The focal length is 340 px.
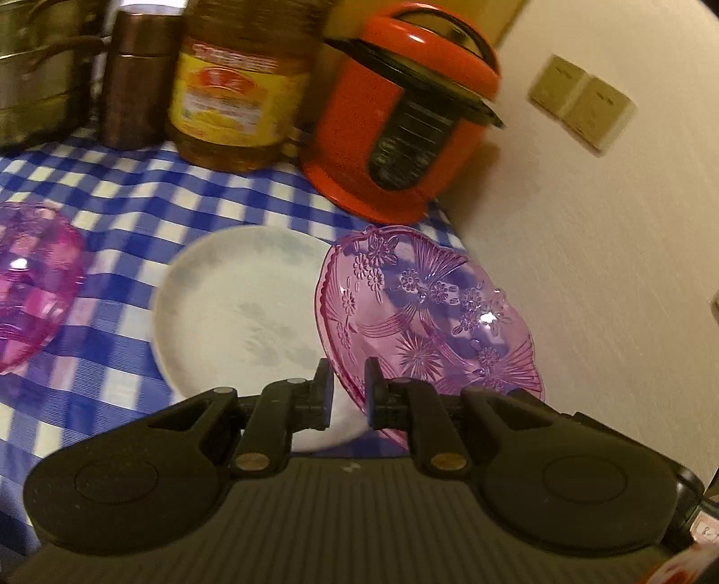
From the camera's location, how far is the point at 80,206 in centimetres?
27.7

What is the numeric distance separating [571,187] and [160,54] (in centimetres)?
53.7

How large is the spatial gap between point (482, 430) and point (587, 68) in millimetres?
489

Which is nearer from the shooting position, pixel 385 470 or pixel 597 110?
pixel 385 470

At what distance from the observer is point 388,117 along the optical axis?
1.083ft

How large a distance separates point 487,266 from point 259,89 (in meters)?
0.387

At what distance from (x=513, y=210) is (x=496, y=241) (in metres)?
0.053

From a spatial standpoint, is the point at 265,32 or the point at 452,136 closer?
the point at 265,32

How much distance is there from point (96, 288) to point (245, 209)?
19.2cm

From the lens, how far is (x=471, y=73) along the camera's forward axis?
0.305 meters

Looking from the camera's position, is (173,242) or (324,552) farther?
(173,242)

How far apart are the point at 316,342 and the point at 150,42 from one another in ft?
1.322

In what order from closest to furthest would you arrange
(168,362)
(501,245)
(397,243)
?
(168,362) → (397,243) → (501,245)

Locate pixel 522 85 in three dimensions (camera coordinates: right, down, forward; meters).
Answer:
(0.272, -0.315, 0.410)

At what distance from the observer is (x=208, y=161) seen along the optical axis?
1.227ft

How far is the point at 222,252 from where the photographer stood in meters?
0.285

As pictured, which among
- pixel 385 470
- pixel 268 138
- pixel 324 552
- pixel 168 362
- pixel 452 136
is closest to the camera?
pixel 324 552

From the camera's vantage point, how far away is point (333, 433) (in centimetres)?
21.5

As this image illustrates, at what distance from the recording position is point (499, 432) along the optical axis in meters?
0.068

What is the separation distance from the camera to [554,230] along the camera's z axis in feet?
1.186

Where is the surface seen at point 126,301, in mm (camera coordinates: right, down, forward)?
(-191, 15, 240)

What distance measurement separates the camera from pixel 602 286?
29.2 centimetres

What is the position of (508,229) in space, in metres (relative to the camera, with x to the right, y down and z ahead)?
(0.224, -0.077, 0.436)
